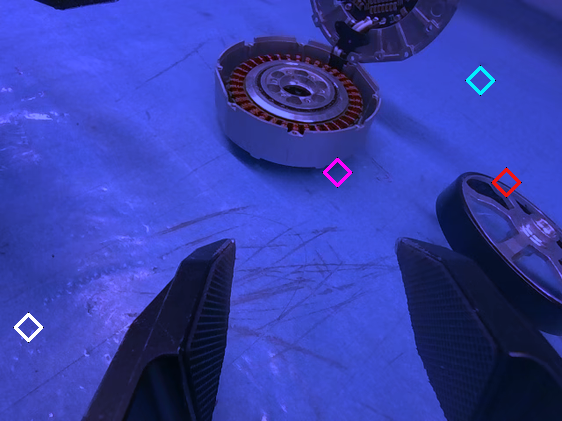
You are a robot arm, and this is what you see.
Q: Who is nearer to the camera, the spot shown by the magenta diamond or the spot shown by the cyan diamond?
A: The closer one is the spot shown by the magenta diamond.
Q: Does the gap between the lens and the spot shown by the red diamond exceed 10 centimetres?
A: Yes
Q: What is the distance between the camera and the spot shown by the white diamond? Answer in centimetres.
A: Roughly 12.6 centimetres from the viewpoint.
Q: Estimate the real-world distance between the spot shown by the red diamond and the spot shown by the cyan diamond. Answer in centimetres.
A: The distance is about 13.6 centimetres.
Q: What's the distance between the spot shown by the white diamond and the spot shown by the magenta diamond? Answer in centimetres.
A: I get 16.2 centimetres.
